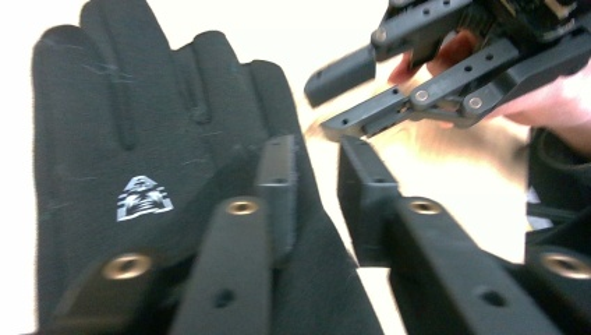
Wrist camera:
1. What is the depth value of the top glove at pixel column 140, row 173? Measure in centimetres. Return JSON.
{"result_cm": 13.4}
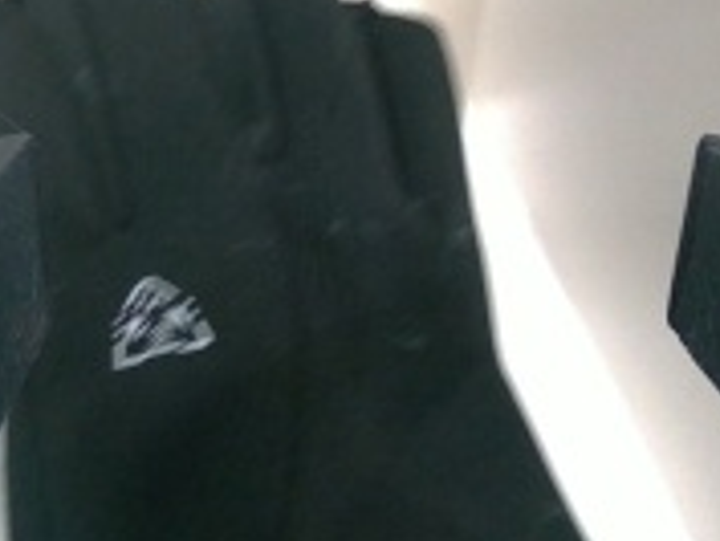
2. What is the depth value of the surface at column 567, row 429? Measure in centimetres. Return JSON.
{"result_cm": 24.8}
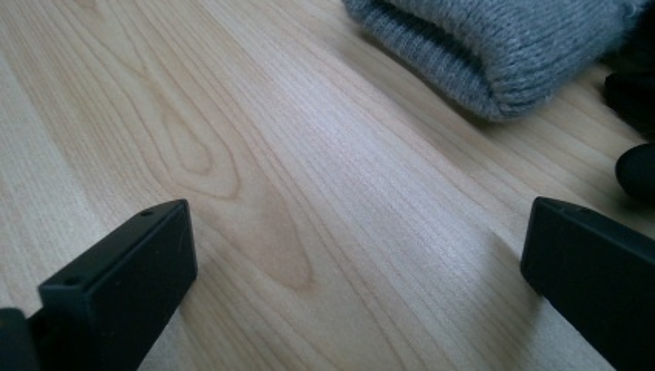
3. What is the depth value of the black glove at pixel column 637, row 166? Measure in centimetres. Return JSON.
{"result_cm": 9.5}
